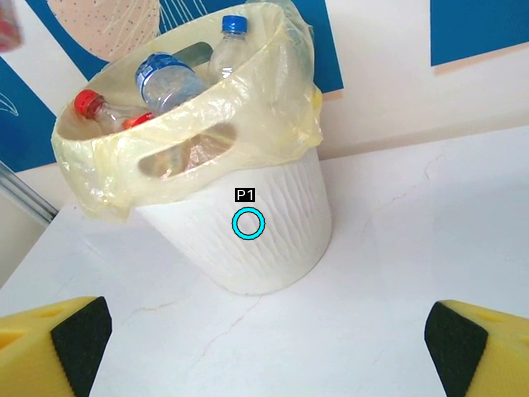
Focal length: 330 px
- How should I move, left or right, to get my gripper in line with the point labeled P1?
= left
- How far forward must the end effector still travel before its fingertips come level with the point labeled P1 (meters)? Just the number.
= 0.224
